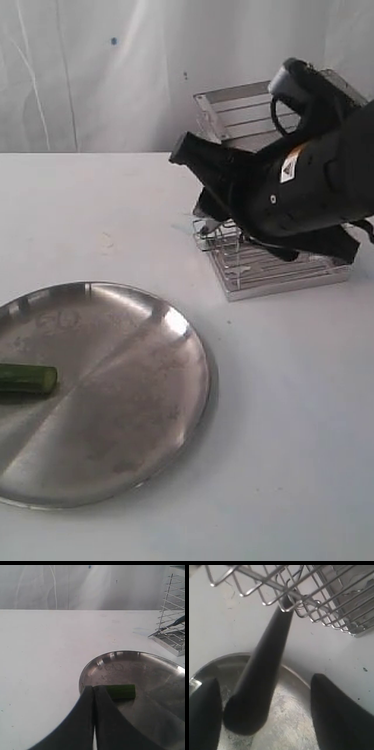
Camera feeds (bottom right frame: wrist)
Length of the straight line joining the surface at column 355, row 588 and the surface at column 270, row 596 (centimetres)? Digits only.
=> 10.6
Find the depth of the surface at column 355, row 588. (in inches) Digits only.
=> 10.8
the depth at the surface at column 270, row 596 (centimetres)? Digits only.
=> 32.8
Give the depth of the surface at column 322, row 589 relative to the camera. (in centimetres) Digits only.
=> 28.8
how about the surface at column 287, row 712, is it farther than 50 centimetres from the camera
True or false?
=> false
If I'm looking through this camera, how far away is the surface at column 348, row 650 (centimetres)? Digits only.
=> 27.0
